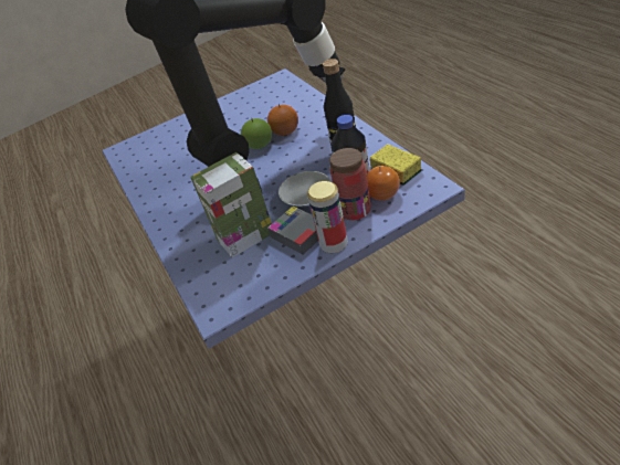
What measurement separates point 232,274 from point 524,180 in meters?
1.544

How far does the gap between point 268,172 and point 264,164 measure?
0.037m

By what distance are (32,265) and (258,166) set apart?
1574 millimetres

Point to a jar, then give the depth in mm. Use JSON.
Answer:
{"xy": [350, 182], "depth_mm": 966}

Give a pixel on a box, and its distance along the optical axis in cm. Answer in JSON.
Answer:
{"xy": [233, 203], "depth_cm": 96.0}

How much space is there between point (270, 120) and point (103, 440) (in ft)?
3.682

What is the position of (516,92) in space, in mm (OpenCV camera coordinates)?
(1006, -683, 2593)

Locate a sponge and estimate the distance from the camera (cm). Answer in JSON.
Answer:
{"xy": [397, 162], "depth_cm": 108.2}

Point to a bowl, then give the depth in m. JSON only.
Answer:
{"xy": [298, 187], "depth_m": 1.136}

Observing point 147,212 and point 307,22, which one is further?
point 147,212

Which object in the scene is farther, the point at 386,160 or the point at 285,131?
the point at 285,131

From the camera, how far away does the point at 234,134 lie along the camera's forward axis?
101.4cm

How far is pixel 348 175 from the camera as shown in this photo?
3.137 ft

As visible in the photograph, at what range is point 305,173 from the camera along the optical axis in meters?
1.140

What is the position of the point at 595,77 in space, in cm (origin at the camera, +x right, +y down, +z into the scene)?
(137.0, -74.3, 255.6)

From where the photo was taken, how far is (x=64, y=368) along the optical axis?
6.198 feet

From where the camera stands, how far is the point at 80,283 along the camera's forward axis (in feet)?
7.190

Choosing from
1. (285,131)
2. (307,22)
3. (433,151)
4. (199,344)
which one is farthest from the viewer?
(433,151)

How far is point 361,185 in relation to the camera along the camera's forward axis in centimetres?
98.0

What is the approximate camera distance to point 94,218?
249.6 centimetres

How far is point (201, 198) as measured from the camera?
38.23 inches
